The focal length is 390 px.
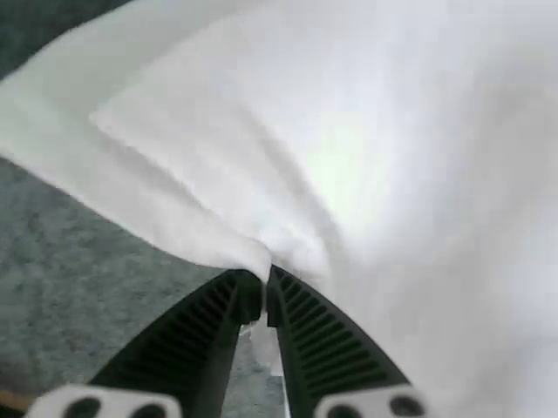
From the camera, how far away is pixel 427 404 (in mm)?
77

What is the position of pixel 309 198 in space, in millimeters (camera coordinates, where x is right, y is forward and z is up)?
(8, 133, 4)

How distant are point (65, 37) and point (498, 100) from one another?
13.3cm

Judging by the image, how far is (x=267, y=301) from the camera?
0.122 meters

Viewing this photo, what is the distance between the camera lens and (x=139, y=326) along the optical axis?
0.167 m

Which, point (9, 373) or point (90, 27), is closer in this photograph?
point (90, 27)

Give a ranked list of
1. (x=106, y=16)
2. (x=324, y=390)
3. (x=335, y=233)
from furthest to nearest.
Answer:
(x=335, y=233)
(x=106, y=16)
(x=324, y=390)

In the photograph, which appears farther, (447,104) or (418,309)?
(418,309)

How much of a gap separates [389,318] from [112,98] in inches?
4.88

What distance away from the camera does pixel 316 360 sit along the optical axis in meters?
0.091

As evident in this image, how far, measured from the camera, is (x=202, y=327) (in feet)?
0.324

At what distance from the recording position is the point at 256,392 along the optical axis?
0.607ft

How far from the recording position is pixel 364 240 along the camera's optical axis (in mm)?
140

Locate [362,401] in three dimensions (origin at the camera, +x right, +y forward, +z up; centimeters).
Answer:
(1.4, 7.5, -3.7)

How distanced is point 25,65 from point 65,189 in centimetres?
3.9

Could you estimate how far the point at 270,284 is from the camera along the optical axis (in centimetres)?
12.3
